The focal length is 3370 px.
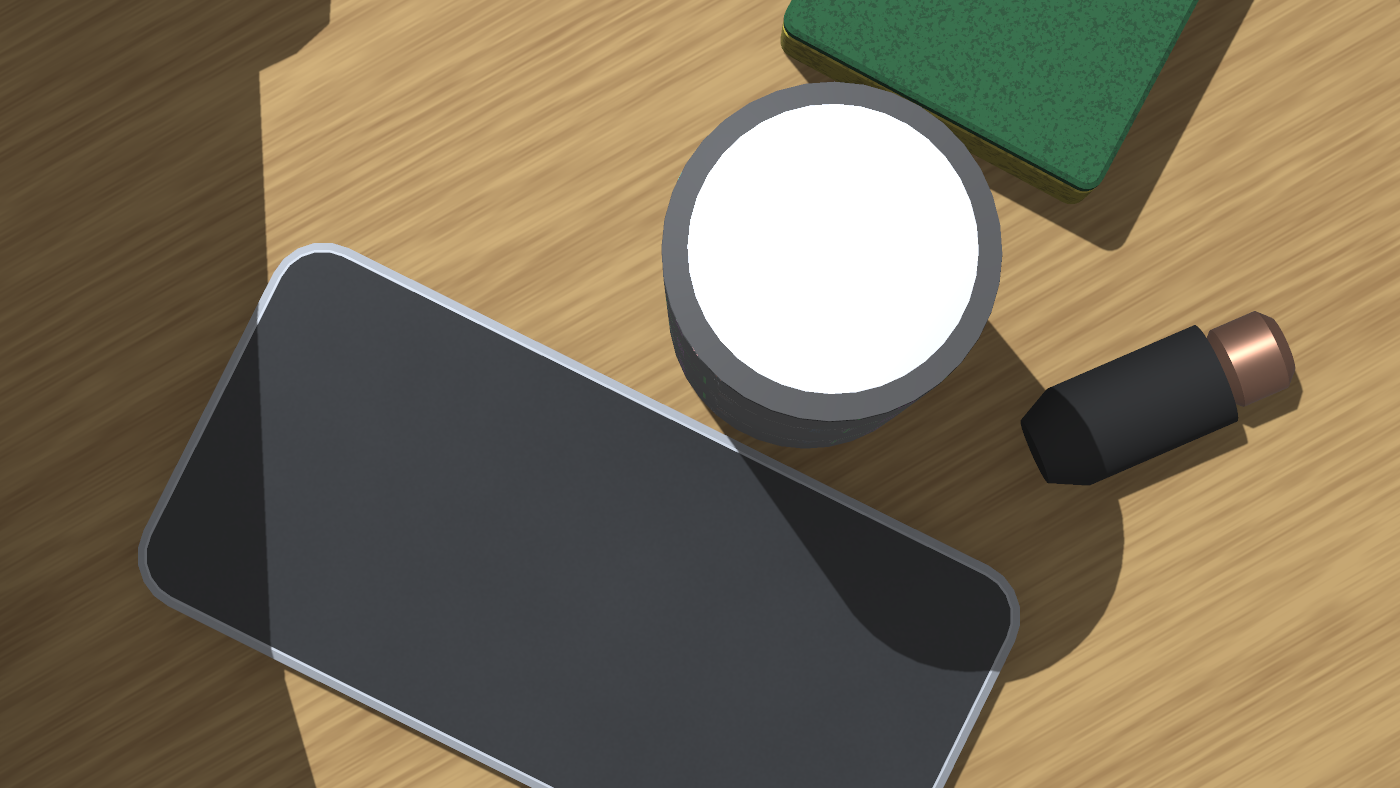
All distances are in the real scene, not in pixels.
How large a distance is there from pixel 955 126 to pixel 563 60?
0.079 metres

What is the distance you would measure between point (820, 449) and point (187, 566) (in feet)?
0.405

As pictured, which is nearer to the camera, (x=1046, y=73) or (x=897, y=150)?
(x=897, y=150)

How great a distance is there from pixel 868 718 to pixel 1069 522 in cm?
5.5

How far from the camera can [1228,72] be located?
0.657m

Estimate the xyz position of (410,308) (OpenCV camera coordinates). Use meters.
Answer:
(-0.055, -0.016, 0.646)

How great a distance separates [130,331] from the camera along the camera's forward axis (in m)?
0.654

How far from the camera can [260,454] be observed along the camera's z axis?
2.116 feet

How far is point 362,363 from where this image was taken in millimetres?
646

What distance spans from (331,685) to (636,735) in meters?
0.059

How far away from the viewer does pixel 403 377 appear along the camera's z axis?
0.646m

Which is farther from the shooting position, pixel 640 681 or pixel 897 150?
pixel 640 681

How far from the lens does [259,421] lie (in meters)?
0.645

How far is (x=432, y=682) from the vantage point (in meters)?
0.643

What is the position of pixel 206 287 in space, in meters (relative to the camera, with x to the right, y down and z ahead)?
(-0.096, -0.021, 0.655)

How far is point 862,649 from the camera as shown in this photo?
25.32 inches
